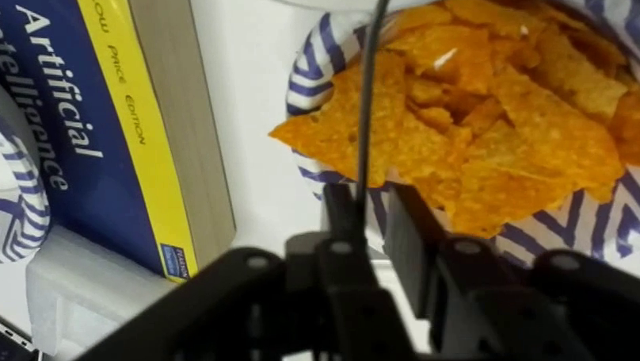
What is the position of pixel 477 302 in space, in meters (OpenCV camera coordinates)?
(0.027, 0.021, 0.105)

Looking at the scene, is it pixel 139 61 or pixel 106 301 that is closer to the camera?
pixel 139 61

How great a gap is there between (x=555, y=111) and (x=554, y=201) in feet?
0.150

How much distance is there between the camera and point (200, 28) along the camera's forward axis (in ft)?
0.877

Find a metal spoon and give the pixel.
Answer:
(370, 78)

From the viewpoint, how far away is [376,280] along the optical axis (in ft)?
0.381

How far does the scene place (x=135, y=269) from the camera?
0.326m

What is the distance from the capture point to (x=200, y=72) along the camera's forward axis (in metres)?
0.277

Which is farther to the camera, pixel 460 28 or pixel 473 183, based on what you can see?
pixel 473 183

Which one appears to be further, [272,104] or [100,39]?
[272,104]

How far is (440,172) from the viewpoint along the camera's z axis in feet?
0.830

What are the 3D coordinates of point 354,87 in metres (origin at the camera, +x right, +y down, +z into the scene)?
(0.014, -0.038, 0.238)

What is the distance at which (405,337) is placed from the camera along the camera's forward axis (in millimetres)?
94

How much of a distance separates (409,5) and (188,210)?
0.165m

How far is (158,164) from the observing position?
0.896ft

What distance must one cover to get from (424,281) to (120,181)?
199 millimetres

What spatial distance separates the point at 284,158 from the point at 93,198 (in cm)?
10.7

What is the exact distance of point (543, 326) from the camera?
0.326 ft
